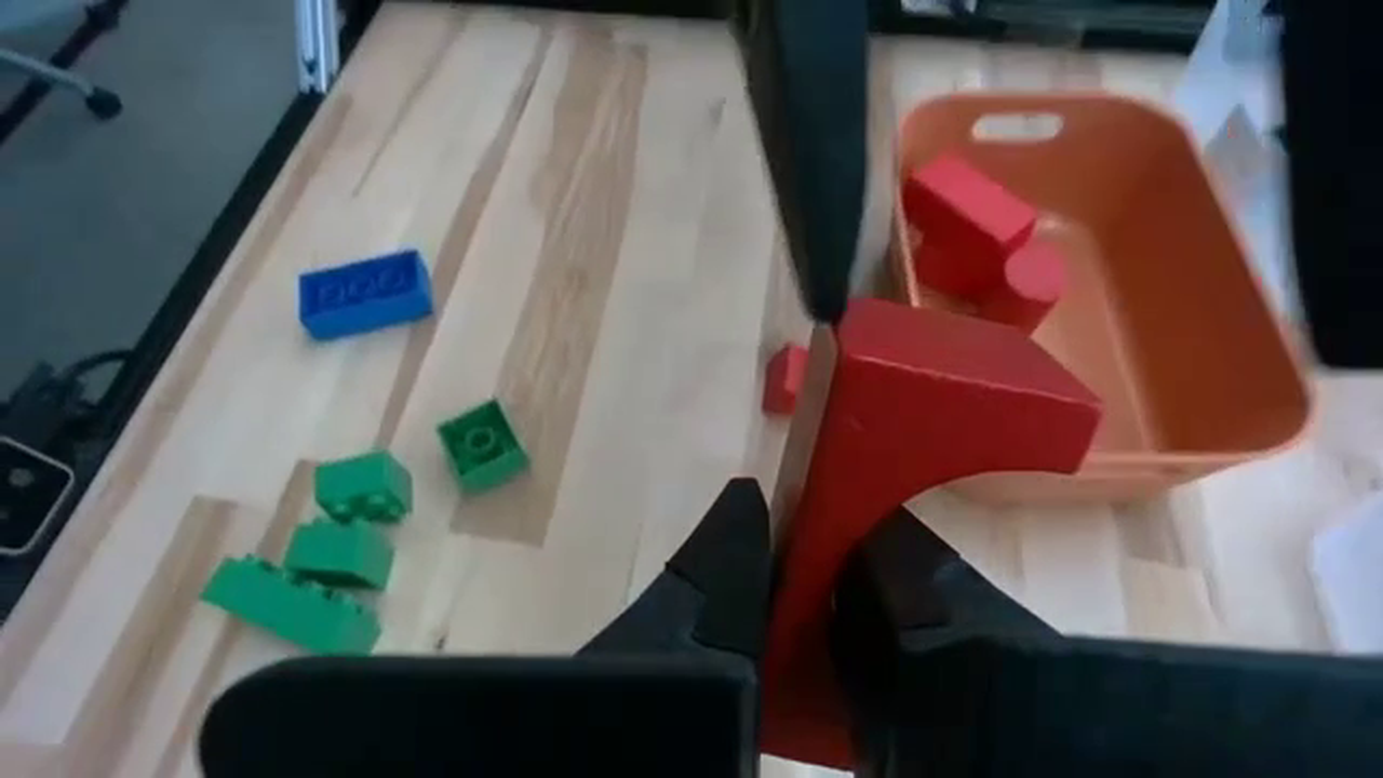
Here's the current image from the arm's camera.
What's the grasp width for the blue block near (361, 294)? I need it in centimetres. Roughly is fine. The blue block near (361, 294): about 4 centimetres.
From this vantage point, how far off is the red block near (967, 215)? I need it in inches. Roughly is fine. About 13 inches.
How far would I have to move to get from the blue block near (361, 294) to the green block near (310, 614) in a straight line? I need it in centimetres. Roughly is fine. roughly 17 centimetres
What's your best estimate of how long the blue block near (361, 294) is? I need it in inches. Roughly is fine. 3 inches or so.
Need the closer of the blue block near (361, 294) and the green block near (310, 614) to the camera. The green block is in front.
